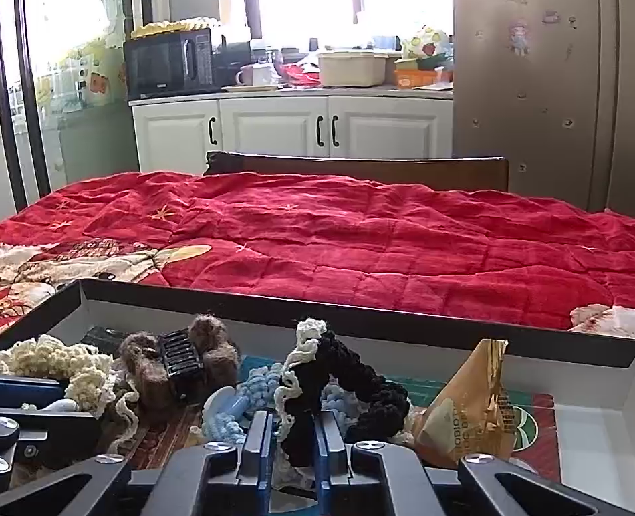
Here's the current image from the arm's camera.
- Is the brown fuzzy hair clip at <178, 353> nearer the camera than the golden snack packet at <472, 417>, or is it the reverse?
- The golden snack packet
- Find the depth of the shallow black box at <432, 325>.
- 0.23 m
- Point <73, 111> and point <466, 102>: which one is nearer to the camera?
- Point <466, 102>
